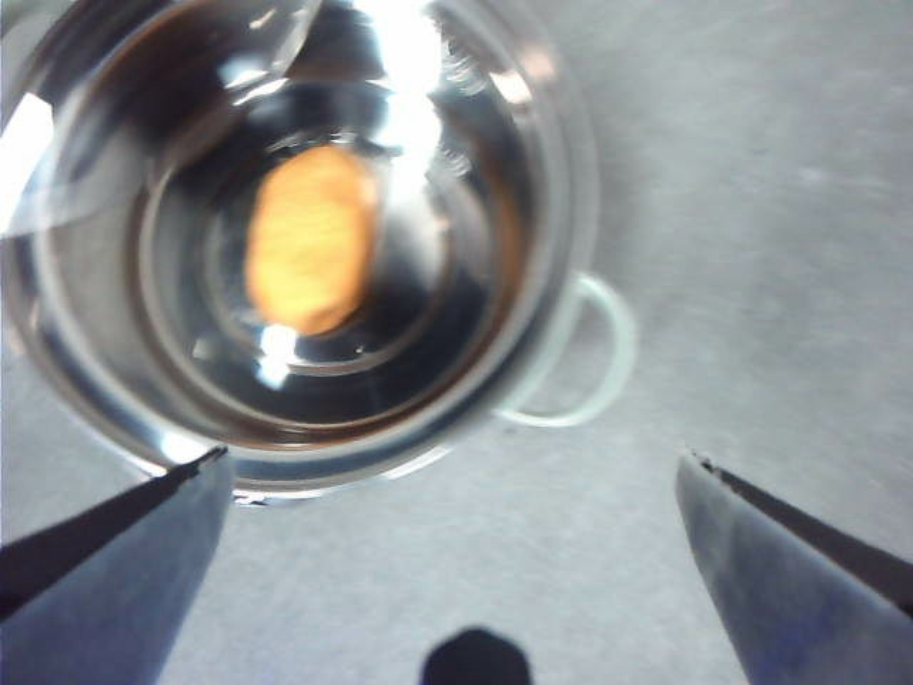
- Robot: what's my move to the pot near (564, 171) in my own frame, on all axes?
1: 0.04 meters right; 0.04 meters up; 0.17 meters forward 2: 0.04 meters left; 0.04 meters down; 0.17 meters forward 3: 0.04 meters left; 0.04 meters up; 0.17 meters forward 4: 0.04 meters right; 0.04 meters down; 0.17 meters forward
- 1
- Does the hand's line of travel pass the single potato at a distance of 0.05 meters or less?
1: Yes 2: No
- 2
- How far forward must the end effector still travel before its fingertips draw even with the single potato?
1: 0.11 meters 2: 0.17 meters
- 2
